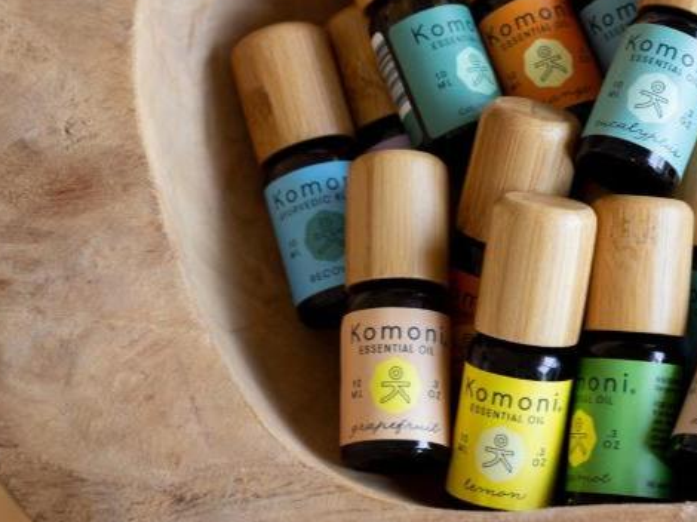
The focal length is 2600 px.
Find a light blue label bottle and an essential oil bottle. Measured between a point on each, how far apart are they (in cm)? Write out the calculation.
Light blue label bottle: pixel (310, 226), depth ≈ 62.2 cm
Essential oil bottle: pixel (396, 316), depth ≈ 59.4 cm
Difference across the image ≈ 3.1 cm
Depth difference = 62.2 - 59.4 = 2.8 cm
Distance = √(difference across the image² + depth difference²) = √(3.1² + 2.8²) = 4.2 cm
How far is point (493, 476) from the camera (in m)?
0.578
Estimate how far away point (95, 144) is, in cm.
59.2
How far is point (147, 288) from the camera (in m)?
0.578
